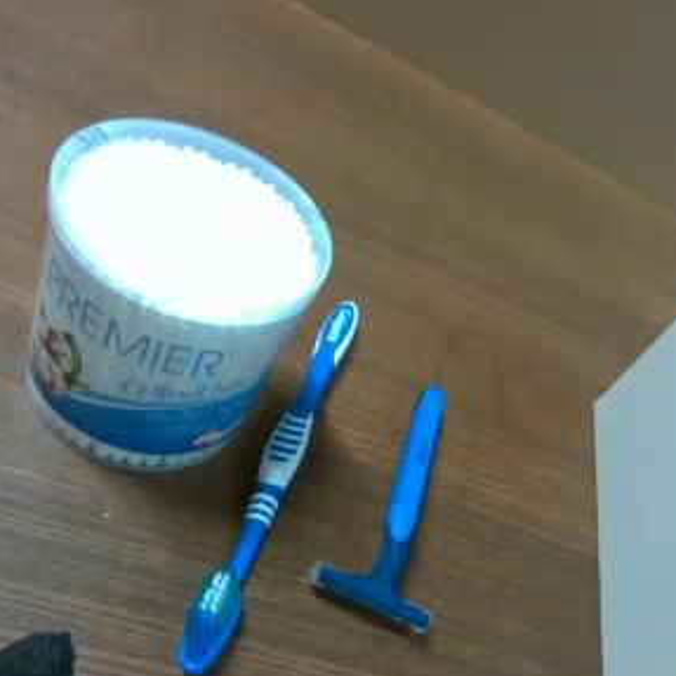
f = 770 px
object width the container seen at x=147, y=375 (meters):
0.070
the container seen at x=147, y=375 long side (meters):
0.109
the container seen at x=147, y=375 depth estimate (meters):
0.216
